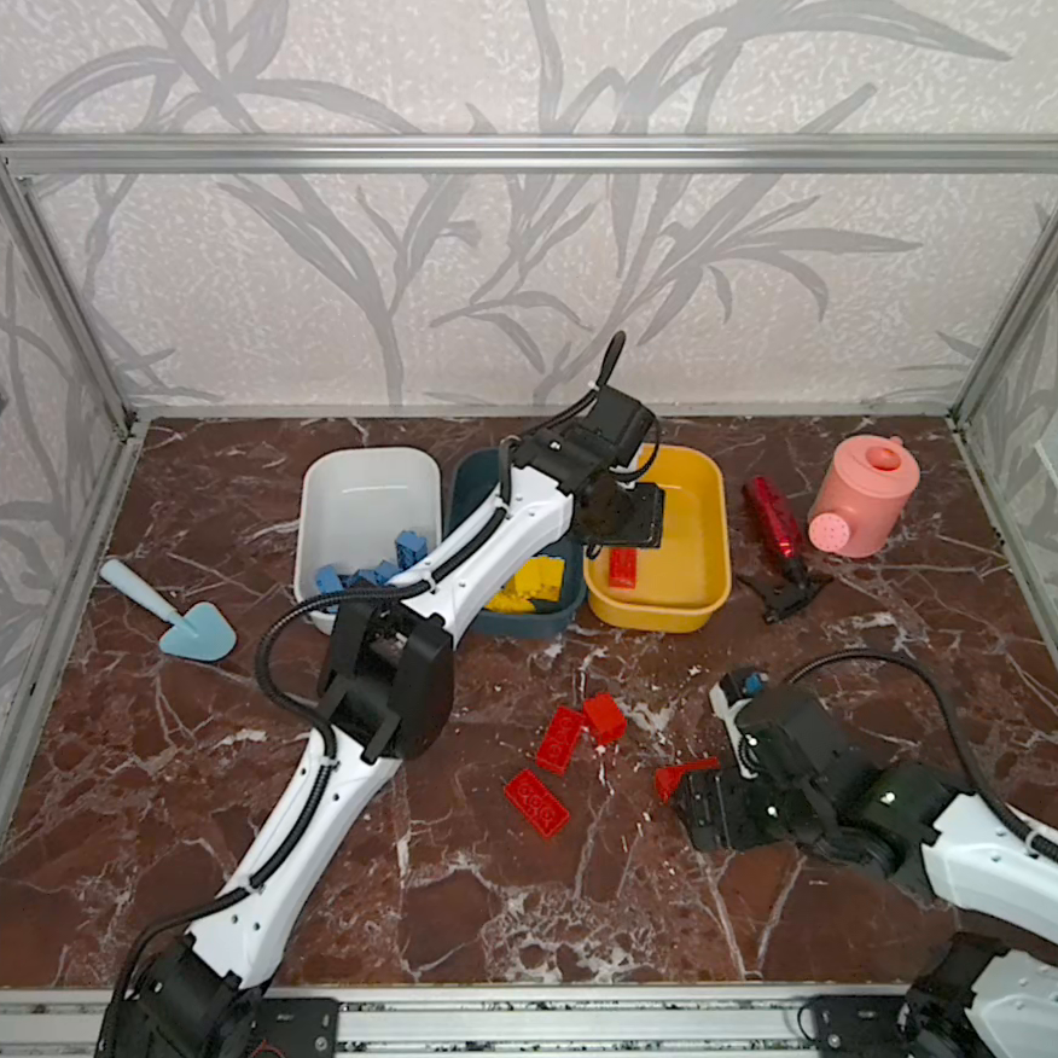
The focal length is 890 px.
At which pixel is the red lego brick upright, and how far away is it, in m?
(565, 727), 0.918 m
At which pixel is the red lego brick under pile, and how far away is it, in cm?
(547, 815), 86.3 cm
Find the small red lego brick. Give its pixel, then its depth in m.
(606, 721), 0.919 m
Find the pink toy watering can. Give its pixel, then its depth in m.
(868, 482), 1.002 m
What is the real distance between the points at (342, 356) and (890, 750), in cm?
81.7
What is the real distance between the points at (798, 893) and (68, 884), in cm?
68.8
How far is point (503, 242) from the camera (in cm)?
107.5
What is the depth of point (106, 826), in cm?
87.3
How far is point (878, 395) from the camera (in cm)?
126.8
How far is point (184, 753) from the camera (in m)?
0.920
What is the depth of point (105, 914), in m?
0.822
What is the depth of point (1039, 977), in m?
0.618
